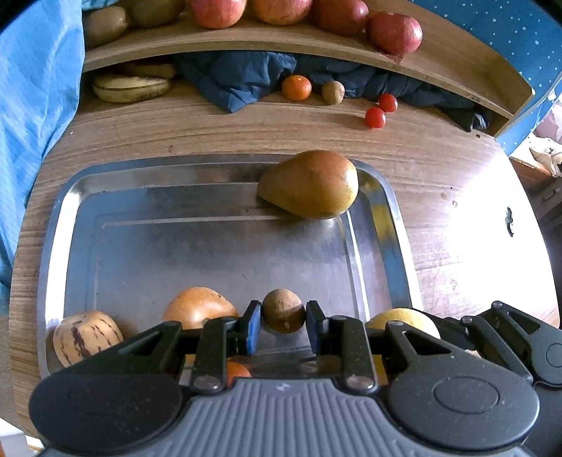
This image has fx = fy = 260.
Operator: Is the pear narrow enough to be grasped by fingers that can open only to 2 cm? Return JSON.
Robot: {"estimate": false}
Operator: Horizontally in the image, is the tangerine on the left or the right of the orange fruit at (198, 307)? Return JSON.
Robot: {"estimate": "right"}
Operator: With the dark blue cloth at (245, 78) as the destination, does the small brown fruit at (283, 315) travel closer to the camera or farther from the camera? Return JSON.
Robot: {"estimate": "farther"}
